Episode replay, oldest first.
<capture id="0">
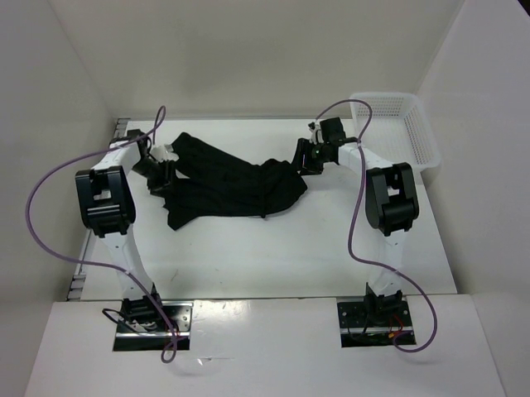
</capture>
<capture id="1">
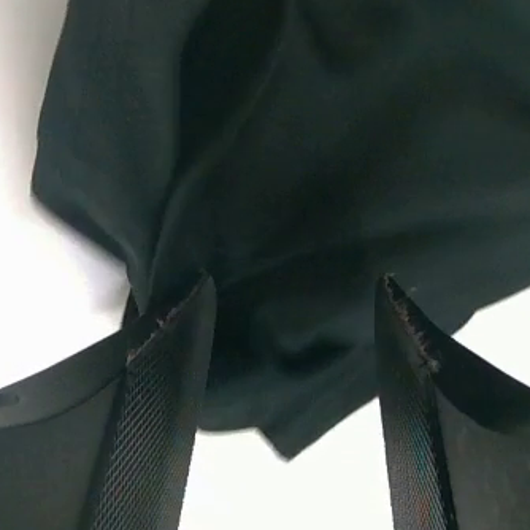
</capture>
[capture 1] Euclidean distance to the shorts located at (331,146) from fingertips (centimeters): 3.5
